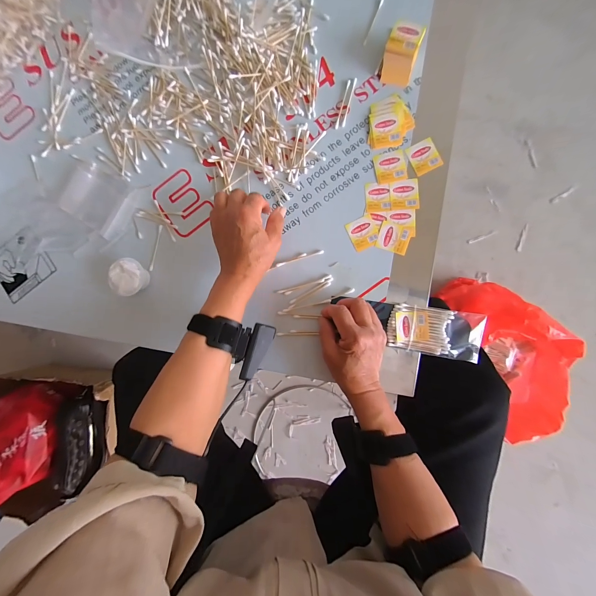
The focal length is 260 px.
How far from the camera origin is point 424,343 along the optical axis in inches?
14.26

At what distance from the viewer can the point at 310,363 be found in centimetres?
37.6

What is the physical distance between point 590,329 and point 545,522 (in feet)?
1.902

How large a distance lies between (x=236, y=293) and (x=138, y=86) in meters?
0.385

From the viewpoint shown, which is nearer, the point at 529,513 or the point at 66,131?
the point at 66,131

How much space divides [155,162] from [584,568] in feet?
4.776

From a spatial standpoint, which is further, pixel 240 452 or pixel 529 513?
pixel 529 513

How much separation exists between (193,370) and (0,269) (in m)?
0.422

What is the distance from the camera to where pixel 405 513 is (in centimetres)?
27.2

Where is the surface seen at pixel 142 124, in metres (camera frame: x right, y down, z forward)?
(-0.240, -0.267, 0.407)

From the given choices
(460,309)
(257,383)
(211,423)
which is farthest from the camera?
(257,383)

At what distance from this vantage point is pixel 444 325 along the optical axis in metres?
0.358

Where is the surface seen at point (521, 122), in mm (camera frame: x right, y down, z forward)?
(678, -533, 802)

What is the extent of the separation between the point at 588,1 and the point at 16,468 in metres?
2.034

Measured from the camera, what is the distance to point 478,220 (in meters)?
0.787

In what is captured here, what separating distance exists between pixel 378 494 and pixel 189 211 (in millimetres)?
452

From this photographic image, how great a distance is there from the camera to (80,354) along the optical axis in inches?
32.75

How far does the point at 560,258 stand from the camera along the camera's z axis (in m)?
0.776

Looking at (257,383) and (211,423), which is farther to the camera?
(257,383)

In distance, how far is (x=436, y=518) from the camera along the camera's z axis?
0.264 meters

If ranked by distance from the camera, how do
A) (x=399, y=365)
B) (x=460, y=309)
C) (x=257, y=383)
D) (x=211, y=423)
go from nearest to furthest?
(x=211, y=423) < (x=399, y=365) < (x=460, y=309) < (x=257, y=383)

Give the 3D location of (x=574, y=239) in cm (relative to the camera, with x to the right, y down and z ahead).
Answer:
(79.9, -16.9, 76.3)

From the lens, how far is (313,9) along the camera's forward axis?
0.387 meters
